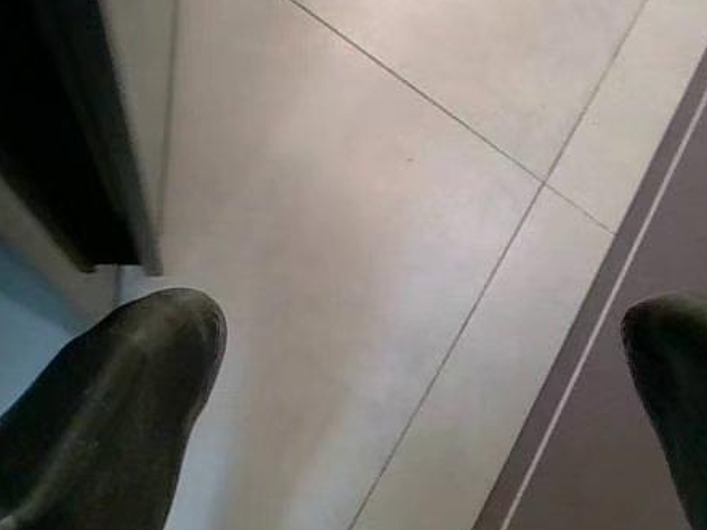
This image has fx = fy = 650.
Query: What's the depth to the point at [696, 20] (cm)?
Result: Approximately 88.8 cm
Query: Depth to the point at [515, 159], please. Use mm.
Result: Approximately 786 mm
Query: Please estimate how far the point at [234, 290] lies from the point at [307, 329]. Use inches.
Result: Approximately 3.3 in
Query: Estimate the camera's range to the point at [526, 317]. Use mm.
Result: Approximately 759 mm
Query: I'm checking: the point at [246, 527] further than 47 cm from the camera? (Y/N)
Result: Y
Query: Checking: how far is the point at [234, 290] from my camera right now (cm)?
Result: Approximately 66.1 cm
